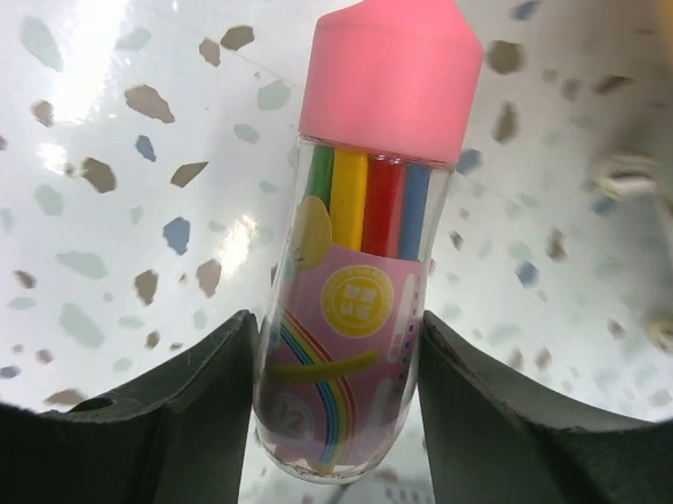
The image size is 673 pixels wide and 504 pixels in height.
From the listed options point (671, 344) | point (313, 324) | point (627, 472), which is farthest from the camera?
point (671, 344)

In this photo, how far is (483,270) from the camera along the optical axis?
254 millimetres

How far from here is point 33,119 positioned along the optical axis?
0.613ft

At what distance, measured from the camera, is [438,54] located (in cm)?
10.2

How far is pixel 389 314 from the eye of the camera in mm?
115

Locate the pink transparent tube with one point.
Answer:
(359, 272)

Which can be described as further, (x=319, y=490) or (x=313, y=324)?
(x=319, y=490)

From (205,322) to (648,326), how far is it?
0.28m

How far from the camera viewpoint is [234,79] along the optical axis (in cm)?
19.4

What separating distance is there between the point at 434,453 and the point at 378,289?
0.05 m

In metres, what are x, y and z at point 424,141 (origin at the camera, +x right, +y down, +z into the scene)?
(0.020, -0.026, 0.105)

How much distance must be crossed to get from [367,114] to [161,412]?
0.243ft

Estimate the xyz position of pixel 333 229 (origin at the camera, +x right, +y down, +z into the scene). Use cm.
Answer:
(-0.1, -0.5, 11.0)

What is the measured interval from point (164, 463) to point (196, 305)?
17.0cm

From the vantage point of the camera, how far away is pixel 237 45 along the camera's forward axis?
7.46 inches

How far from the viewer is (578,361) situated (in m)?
0.30

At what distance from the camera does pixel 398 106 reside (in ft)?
0.34

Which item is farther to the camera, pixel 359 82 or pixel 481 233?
pixel 481 233
